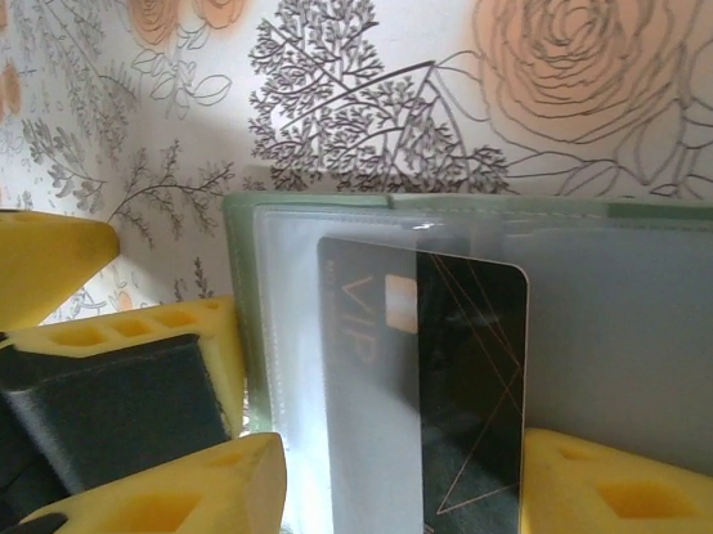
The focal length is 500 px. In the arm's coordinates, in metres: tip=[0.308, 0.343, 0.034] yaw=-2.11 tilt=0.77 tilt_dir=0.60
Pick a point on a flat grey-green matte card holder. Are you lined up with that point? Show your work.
Flat grey-green matte card holder: at (241, 288)
Spot straight below the gripper: (436, 430)
Error right in the image ≈ -0.069 m
Error up in the image ≈ 0.022 m
Image right, in the arm's axes = (cos(yaw), sin(yaw)) = (cos(-2.11), sin(-2.11)) = (-0.513, -0.858)
Image up, in the arm's axes = (-sin(yaw), cos(yaw)) = (0.858, -0.513)
Move = error right · image right + error up · image up = -0.069 · (-0.513, -0.858) + 0.022 · (0.858, -0.513) = (0.054, 0.048) m
New position = tip + move = (0.308, 0.343) + (0.054, 0.048) = (0.362, 0.391) m
Length of the move = √(0.054² + 0.048²) = 0.072 m
Lined up (within 0.02 m)? 0.072 ≥ 0.02, so no
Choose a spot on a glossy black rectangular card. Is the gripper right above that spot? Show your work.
Glossy black rectangular card: at (460, 366)
Spot straight below the gripper: (436, 430)
Error right in the image ≈ 0.006 m
Error up in the image ≈ 0.015 m
Image right, in the arm's axes = (cos(yaw), sin(yaw)) = (cos(-2.11), sin(-2.11)) = (-0.513, -0.858)
Image up, in the arm's axes = (-sin(yaw), cos(yaw)) = (0.858, -0.513)
Move = error right · image right + error up · image up = 0.006 · (-0.513, -0.858) + 0.015 · (0.858, -0.513) = (0.010, -0.013) m
New position = tip + move = (0.308, 0.343) + (0.010, -0.013) = (0.318, 0.330) m
Length of the move = √(0.010² + (-0.013)²) = 0.016 m
Lined up (within 0.02 m)? 0.016 < 0.02, so yes
